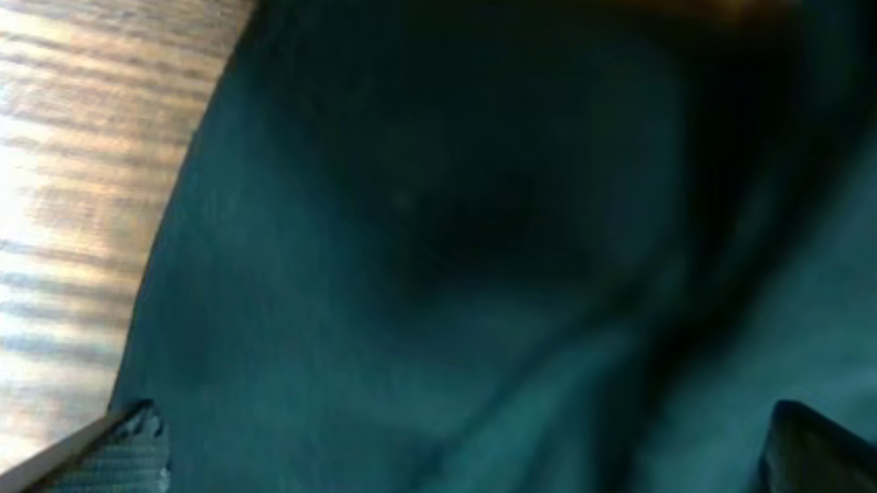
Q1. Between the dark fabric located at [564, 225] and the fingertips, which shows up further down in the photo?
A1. the fingertips

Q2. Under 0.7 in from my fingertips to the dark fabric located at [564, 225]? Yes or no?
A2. no

